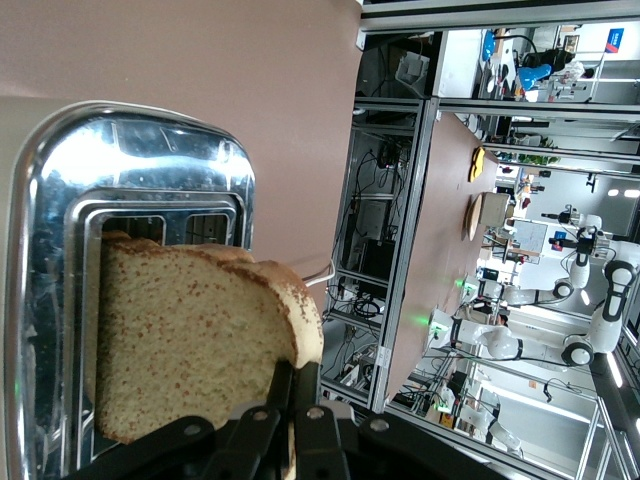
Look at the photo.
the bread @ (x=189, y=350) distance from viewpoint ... 7.1 in
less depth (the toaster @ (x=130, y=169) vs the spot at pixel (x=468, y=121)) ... The toaster @ (x=130, y=169)
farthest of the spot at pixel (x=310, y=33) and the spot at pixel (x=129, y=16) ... The spot at pixel (x=310, y=33)
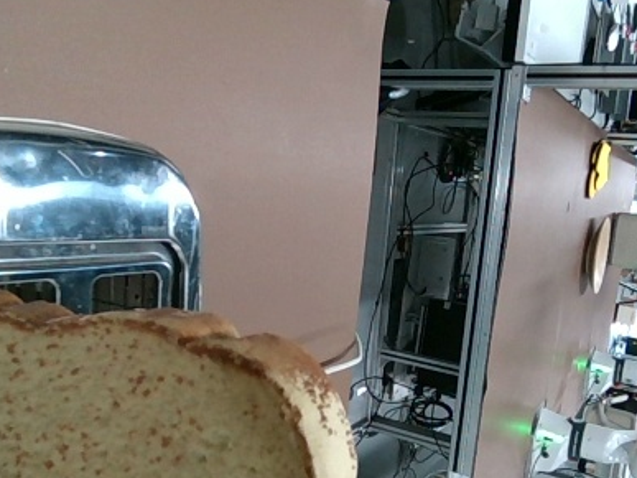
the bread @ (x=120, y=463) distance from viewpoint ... 7.0 in
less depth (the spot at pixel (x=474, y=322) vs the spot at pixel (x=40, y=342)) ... The spot at pixel (x=40, y=342)
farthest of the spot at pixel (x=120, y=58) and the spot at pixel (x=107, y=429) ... The spot at pixel (x=120, y=58)
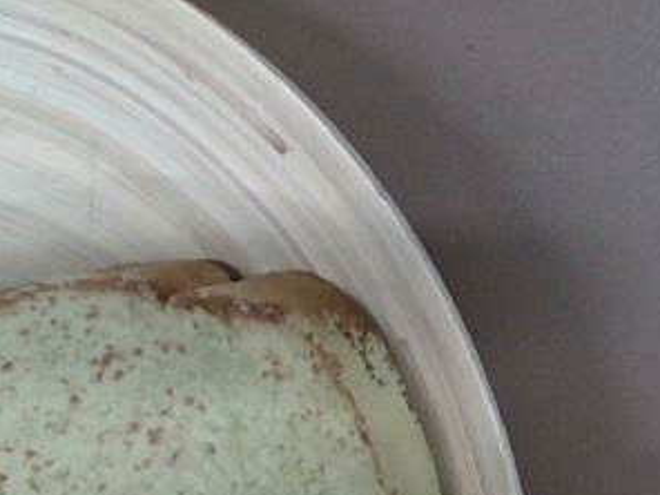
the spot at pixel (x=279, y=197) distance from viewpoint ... 6.8 in
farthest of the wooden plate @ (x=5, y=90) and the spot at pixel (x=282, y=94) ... The wooden plate @ (x=5, y=90)
